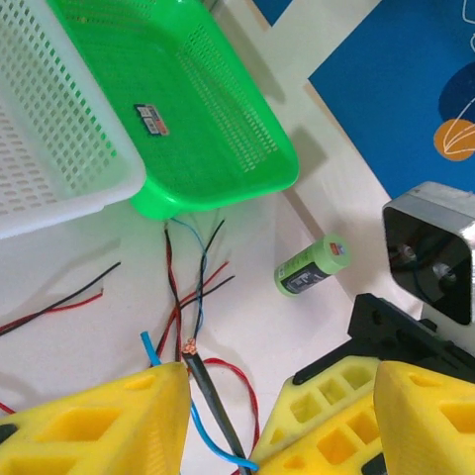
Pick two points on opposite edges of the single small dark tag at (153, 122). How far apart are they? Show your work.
Physical size ≈ 5.5 cm
Opposite edges: (142, 103), (161, 135)
Size in pixels = √((161 − 142)² + (135 − 103)²) = 37 px
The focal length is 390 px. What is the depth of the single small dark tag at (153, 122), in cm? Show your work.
Depth = focal length × physical size / size in pixels = 390 × 5.5 / 37 = 58.0 cm
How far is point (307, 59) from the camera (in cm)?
65.1
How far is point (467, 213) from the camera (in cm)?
12.8
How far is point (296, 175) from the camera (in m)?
0.554
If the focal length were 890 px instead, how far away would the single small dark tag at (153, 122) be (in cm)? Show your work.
Depth = focal length × physical size / size in pixels = 890 × 5.5 / 37 = 132.3 cm
